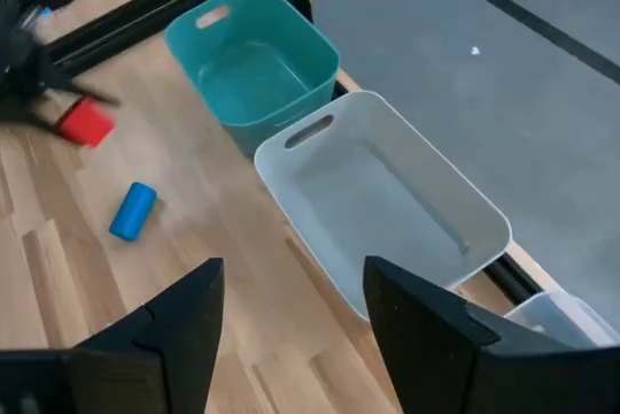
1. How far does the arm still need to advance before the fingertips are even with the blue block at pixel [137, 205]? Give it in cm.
Around 29.1 centimetres forward.
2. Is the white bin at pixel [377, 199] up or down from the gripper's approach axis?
In the gripper's own frame, the vertical direction toward the white bin at pixel [377, 199] is down.
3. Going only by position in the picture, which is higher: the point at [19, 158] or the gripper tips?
The point at [19, 158] is higher in the picture.
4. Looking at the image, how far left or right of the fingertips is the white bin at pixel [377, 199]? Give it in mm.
Best guess: 111 millimetres right.
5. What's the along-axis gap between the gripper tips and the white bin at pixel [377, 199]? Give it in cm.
About 28.0 centimetres.
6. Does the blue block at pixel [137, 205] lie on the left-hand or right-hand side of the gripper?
Easy: left.
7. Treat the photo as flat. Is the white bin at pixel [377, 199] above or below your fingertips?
In the photo, the white bin at pixel [377, 199] is above the fingertips.
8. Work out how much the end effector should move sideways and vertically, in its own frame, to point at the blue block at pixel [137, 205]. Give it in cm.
It's 15.1 centimetres left and 8.6 centimetres down in the gripper's frame.
